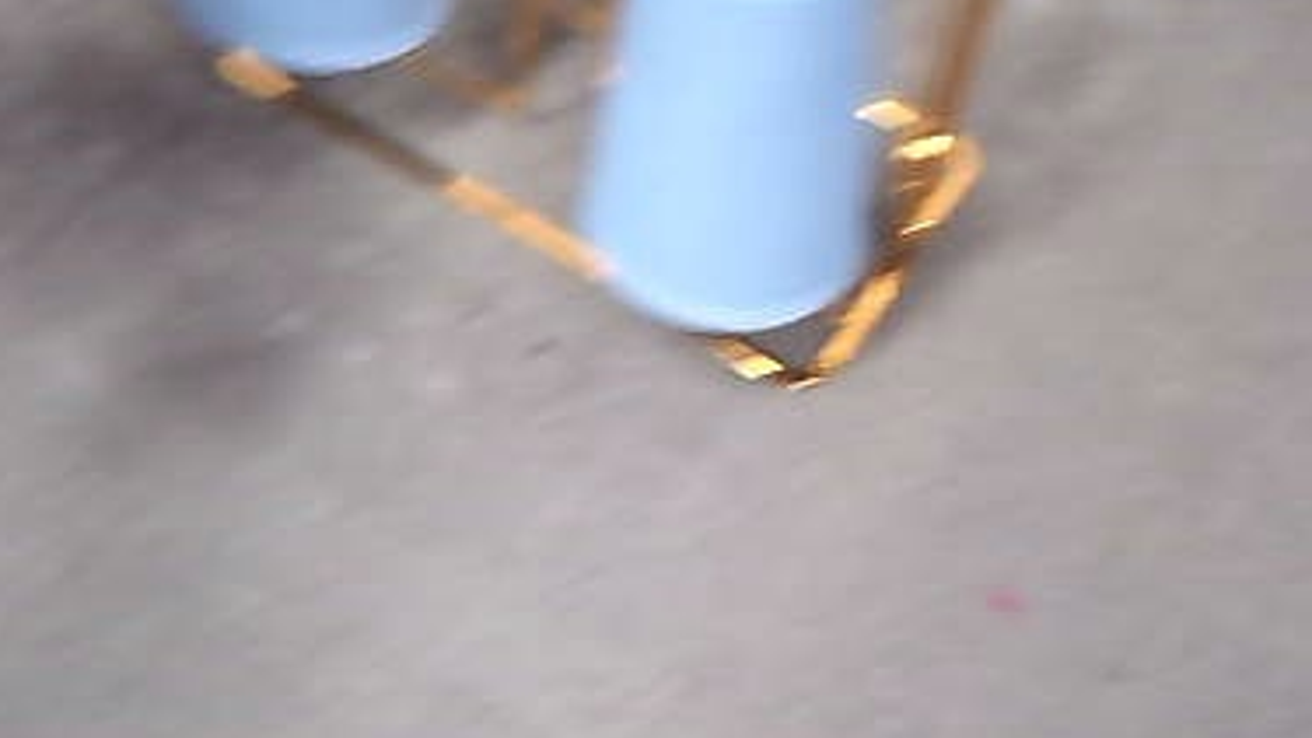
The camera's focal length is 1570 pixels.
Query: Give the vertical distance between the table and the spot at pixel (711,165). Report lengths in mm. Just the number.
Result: 94
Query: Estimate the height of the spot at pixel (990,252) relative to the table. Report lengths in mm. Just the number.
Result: 0
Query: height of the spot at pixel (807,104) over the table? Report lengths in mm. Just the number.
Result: 113
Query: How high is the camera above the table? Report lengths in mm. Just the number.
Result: 385
